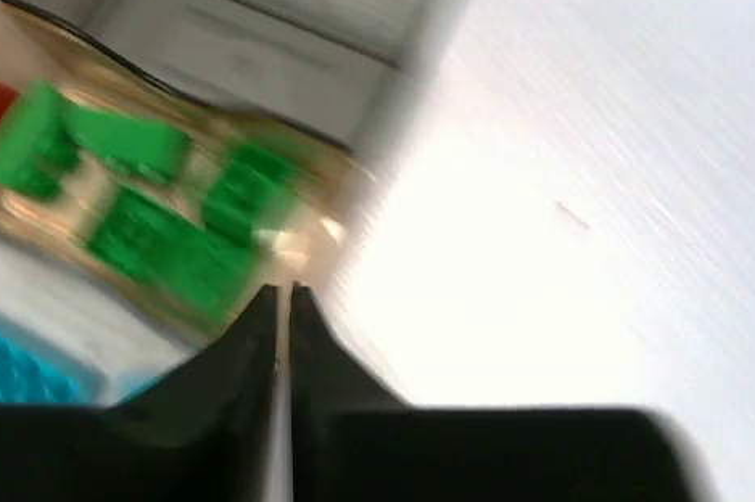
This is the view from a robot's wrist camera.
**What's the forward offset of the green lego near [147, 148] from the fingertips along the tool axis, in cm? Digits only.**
10.9

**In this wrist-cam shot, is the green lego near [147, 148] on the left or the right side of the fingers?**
left

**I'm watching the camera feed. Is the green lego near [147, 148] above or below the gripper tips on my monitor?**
above

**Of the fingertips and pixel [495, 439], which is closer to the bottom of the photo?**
pixel [495, 439]

